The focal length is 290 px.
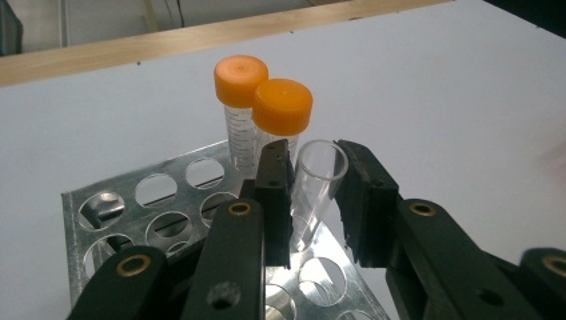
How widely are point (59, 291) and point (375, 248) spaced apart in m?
0.190

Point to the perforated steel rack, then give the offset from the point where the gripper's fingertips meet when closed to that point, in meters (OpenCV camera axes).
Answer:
[92,200], offset (-0.096, 0.016, 0.019)

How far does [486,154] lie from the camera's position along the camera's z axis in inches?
10.77

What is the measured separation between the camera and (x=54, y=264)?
0.180 meters

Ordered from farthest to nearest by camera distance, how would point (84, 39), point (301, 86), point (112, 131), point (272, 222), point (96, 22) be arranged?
1. point (96, 22)
2. point (84, 39)
3. point (112, 131)
4. point (301, 86)
5. point (272, 222)

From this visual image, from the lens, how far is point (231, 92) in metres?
0.108

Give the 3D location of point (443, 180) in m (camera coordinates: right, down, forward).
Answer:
(0.138, 0.018, 0.248)

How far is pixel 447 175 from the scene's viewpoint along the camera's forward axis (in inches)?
9.91

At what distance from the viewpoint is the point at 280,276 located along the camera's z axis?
9.8cm

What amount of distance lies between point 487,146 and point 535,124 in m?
0.080

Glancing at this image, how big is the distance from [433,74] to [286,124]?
0.330 m

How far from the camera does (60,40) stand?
5.220ft

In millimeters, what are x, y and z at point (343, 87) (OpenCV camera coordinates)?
(68, -81, 324)

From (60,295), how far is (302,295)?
161 mm

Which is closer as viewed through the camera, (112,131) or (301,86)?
(301,86)

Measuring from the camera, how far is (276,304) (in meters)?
0.092

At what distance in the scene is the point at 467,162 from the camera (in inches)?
10.42

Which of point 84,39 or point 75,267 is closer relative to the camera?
point 75,267
